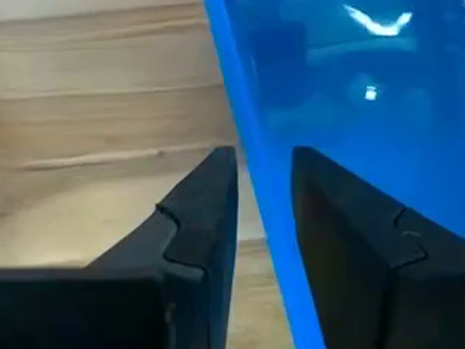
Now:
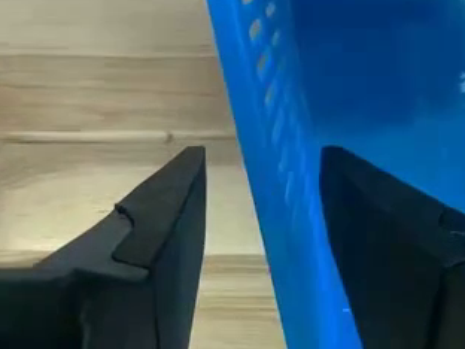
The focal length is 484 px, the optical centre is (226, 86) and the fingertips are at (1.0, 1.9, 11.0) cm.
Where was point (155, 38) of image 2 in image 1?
[144, 76]
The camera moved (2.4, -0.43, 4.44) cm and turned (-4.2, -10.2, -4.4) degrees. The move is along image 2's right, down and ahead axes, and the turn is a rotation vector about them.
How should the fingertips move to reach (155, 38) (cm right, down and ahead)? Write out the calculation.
Same point in image 1: (144, 76)
Lens distortion: small
Without the rotation = (144, 76) rotated by (4.2, 10.2, 4.4) degrees = (233, 38)
Shift in x = 233 − 155 = 78 px
Pixels from centre = 233 − 226 = 7 px
Depth = (focal length × move right − pixels from centre × move ahead) / shift = (484 × 2.4 − 7 × 4.44) / 78 = (1161.6 − 31.08) / 78 = 1130.52 / 78 = 14.5 cm
Right of the camera = (x − centre x) × depth / focal length = (155 − 226) × 14.5 / 484 = -2.1 cm
Down from the camera = (y − centre y) × depth / focal length = (38 − 86) × 14.5 / 484 = -1.4 cm
Offset = (right, down, depth) − fingertips = (-2.1, -1.4, 14.5) − (1.0, 1.9, 11.0) = (-3.1, -3.3, 3.5) cm
Would the fingertips close on that exact spot? no
